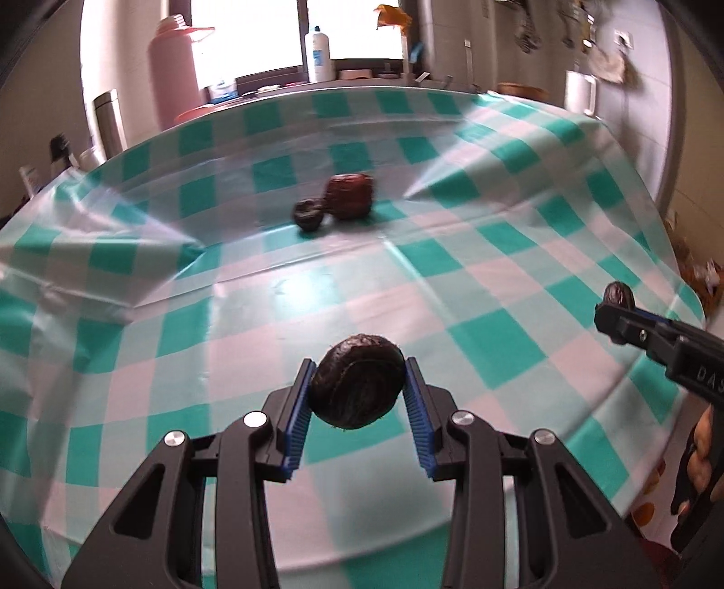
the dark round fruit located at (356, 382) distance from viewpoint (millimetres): 102
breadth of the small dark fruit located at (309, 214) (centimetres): 4
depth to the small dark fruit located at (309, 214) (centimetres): 31
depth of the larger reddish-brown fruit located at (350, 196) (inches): 12
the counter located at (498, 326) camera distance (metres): 0.19
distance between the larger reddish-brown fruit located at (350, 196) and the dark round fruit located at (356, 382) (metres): 0.25
